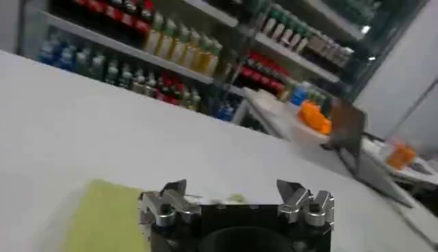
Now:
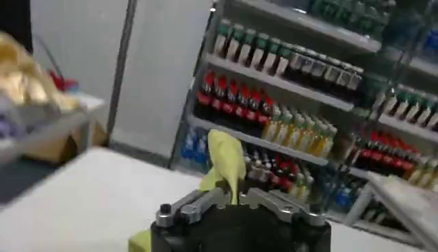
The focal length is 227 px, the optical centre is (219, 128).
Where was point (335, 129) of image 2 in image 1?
[220, 46]
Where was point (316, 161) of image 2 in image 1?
[202, 80]
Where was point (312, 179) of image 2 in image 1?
[199, 98]
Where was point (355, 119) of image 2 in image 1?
[237, 36]
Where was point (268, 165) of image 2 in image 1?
[152, 82]
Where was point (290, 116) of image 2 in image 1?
[174, 27]
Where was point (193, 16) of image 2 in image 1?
out of view
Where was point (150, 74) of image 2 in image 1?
out of view
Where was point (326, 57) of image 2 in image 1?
out of view
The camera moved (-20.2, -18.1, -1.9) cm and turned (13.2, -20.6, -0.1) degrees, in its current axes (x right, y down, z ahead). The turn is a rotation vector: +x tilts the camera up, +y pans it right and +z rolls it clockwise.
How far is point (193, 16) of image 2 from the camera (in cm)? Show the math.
Same point in image 1: out of view, so can't triangulate
Depth ≈ 168.3 cm
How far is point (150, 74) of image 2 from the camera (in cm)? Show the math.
Same point in image 1: out of view, so can't triangulate
Depth ≈ 182.2 cm
